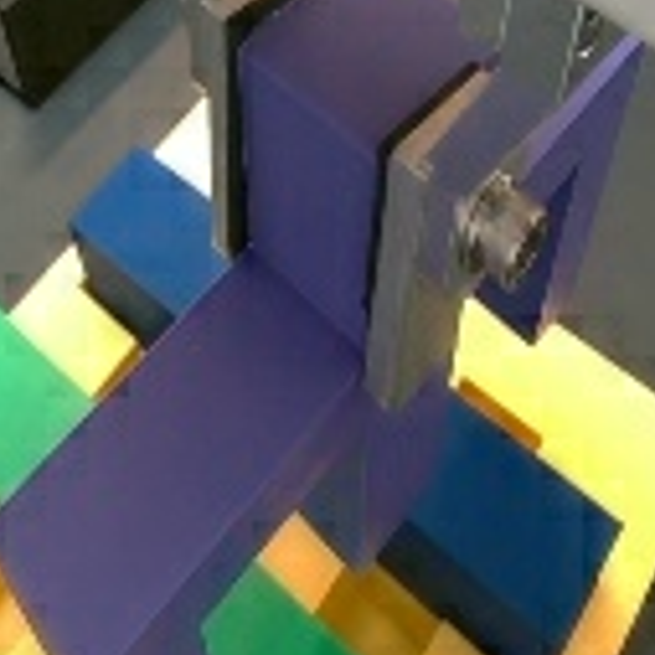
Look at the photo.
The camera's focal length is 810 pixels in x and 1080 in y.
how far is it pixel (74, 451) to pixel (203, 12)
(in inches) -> 2
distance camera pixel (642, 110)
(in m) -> 0.43
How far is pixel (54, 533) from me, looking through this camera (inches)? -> 5
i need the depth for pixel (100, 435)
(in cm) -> 13
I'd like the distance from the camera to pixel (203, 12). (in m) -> 0.13
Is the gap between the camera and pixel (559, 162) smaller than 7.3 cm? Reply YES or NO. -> NO
